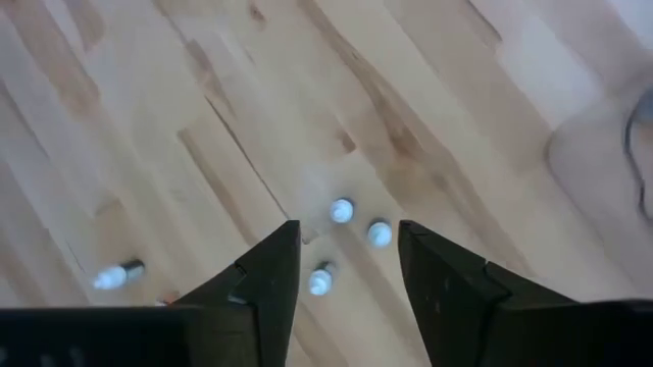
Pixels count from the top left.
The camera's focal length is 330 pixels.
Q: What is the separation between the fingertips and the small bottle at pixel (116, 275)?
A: 273 mm
